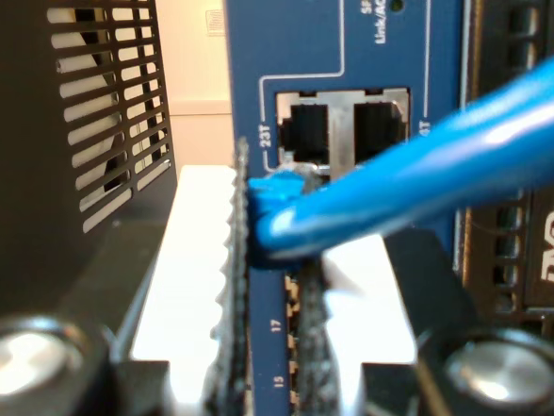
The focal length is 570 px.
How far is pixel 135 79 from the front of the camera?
449 millimetres

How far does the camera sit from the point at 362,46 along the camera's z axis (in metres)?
0.108

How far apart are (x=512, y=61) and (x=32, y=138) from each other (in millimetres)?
279

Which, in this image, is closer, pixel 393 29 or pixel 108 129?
pixel 393 29

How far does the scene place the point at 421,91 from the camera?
0.109 m

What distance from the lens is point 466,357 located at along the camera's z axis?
0.061 meters

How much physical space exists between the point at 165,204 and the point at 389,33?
0.428 metres

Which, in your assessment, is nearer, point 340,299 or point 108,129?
point 340,299

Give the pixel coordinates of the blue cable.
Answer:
(407,186)

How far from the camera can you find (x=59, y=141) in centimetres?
34.2

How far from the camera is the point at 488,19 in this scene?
3.76 inches

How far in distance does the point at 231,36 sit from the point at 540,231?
68 mm

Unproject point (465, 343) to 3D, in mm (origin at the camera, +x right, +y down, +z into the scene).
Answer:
(21, 15, 63)

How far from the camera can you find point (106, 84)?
15.82 inches

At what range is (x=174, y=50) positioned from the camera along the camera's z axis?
233.8cm

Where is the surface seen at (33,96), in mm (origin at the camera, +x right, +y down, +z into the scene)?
(-132, -60, 316)

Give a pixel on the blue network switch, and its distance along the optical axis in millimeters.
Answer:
(303, 36), 109 millimeters

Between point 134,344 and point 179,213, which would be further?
point 179,213

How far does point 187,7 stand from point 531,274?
2.333m
